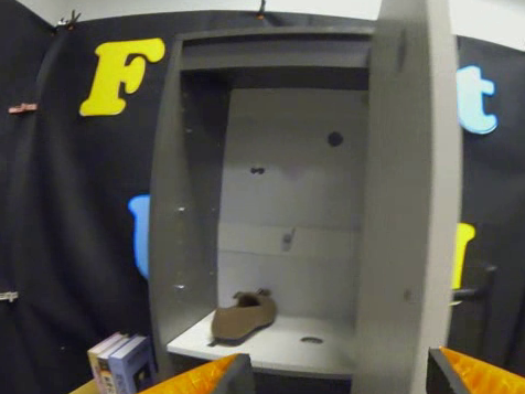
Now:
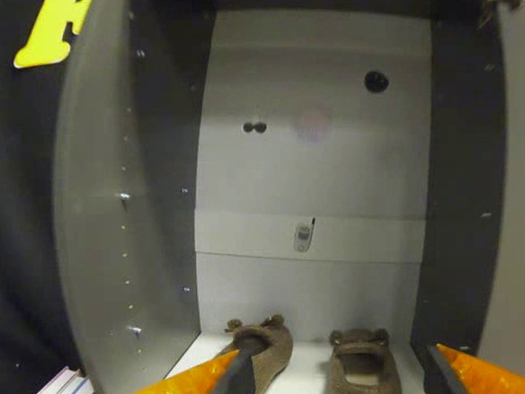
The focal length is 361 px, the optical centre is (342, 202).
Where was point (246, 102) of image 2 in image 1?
[252, 153]
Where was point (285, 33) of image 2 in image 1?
[276, 107]
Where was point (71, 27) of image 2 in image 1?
[124, 86]
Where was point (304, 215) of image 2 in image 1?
[288, 227]
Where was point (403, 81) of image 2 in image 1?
[352, 138]
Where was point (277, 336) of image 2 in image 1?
[264, 300]
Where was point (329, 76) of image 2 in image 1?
[305, 136]
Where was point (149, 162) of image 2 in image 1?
[192, 192]
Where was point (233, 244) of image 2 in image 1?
[242, 245]
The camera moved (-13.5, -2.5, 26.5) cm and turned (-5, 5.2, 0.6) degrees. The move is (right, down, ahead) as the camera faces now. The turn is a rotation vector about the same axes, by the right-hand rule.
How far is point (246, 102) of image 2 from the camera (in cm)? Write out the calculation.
Same point in image 1: (252, 153)
Lens distortion: too large to triangulate
Estimated depth ≈ 48.2 cm
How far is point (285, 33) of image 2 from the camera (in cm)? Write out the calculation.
Same point in image 1: (276, 107)
Lens distortion: too large to triangulate
Estimated depth ≈ 47.4 cm
